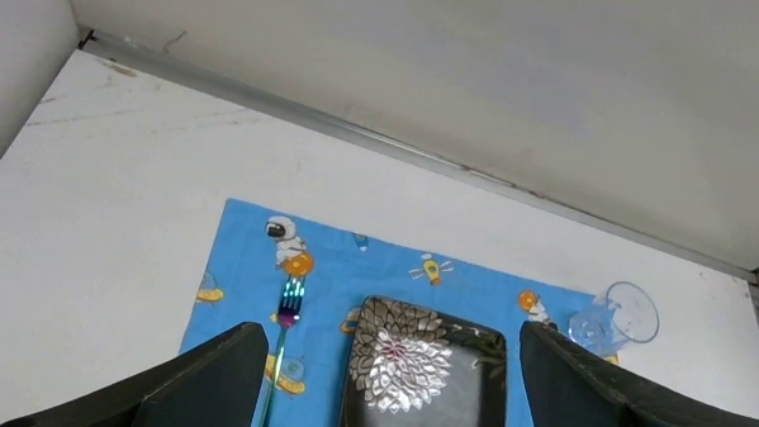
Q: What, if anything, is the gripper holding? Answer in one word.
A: Nothing
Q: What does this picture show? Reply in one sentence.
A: A robot gripper's two dark fingers reach over a white table set with a blue space-themed placemat, a shiny multicoloured fork, a dark square plate with a flower design and a clear cup.
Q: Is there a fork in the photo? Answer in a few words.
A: Yes, there is.
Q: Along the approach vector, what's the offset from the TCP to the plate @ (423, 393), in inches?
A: 6.6 in
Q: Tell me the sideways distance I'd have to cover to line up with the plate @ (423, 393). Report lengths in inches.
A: right by 0.9 in
